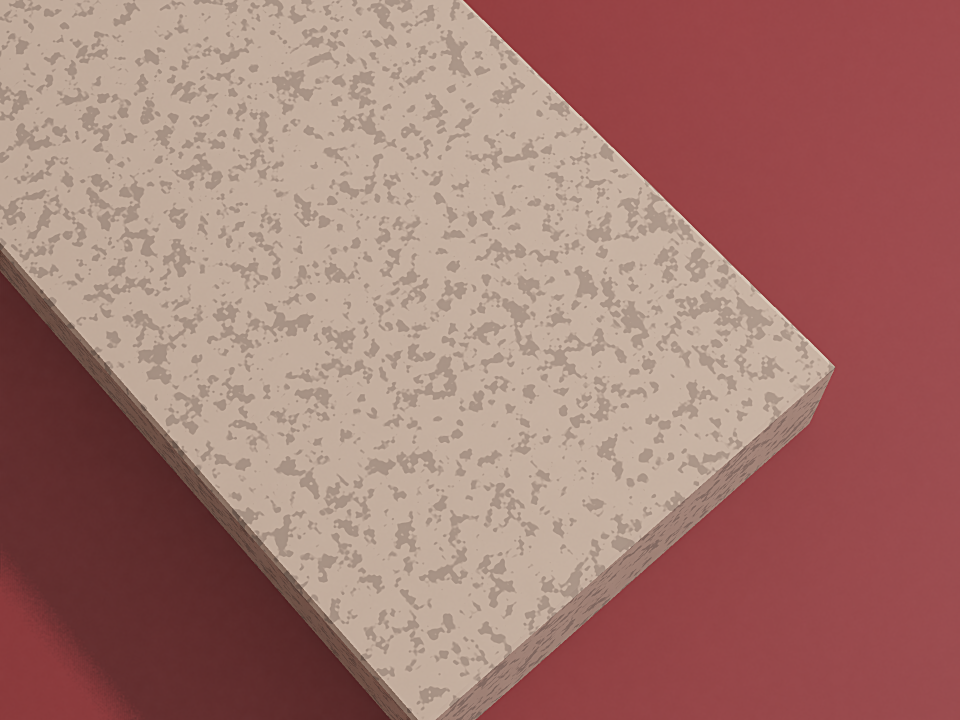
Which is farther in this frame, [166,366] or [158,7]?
[158,7]

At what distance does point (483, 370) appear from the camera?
35.4 centimetres

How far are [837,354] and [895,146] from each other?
0.157 feet

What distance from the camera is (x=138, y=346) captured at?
35.7cm

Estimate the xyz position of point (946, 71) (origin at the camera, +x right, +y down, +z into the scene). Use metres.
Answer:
(0.097, -0.060, 0.412)

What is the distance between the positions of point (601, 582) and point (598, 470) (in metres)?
0.020

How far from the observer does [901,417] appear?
38.6 centimetres

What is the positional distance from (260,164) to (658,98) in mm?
90

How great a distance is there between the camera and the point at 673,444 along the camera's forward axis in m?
0.349

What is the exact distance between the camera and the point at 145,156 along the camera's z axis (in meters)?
0.370

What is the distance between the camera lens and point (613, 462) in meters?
0.348

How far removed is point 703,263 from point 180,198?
0.097 metres

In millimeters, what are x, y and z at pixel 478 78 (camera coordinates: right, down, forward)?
(0, -53, 375)

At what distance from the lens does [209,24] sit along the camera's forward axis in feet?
1.246

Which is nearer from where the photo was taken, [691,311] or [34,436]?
[691,311]

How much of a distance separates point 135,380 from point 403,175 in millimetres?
62

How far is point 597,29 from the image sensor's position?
1.367 feet

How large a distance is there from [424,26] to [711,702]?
0.139 meters

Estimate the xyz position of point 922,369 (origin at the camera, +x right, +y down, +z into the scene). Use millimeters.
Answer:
(87, 2, 389)

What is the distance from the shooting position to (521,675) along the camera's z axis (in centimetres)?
36.4
